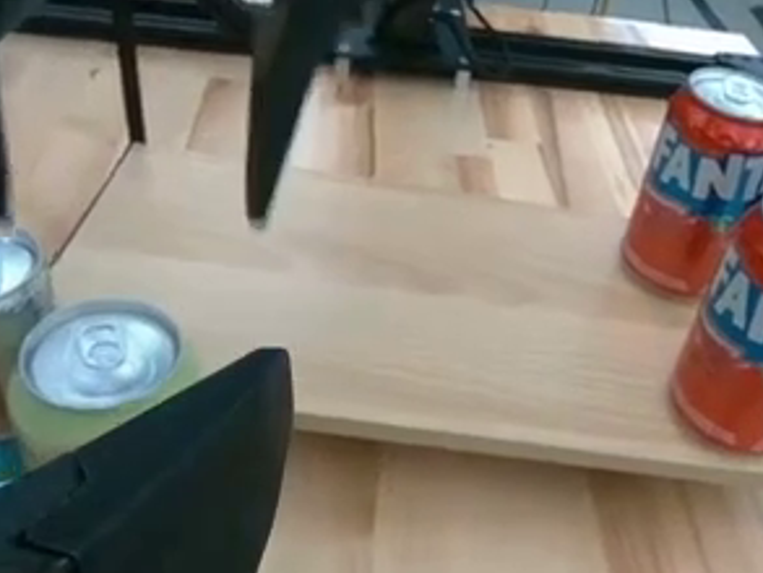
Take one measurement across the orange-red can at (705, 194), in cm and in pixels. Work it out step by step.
Actual size ≈ 12.8 cm
Endpoints: (672, 293), (747, 74)
Size in pixels = √((747 - 672)² + (293 - 74)²) = 231 px
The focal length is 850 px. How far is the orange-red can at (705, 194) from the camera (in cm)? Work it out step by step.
Distance from the camera = focal length · actual size / size in pixels = 850 · 12.8 / 231 = 47.1 cm
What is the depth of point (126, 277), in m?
0.43
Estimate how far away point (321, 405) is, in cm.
39.0
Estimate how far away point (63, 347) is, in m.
0.29
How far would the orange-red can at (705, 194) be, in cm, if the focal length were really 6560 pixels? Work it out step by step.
Distance from the camera = focal length · actual size / size in pixels = 6560 · 12.8 / 231 = 363.5 cm
